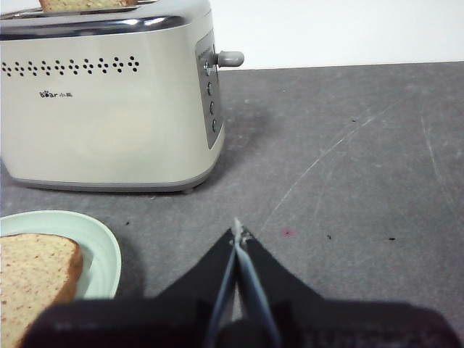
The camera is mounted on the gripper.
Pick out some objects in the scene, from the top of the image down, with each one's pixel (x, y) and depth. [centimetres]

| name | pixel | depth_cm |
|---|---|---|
| cream toaster | [125, 98] | 29.3 |
| bread slice | [38, 272] | 25.4 |
| light green plate | [99, 278] | 26.7 |

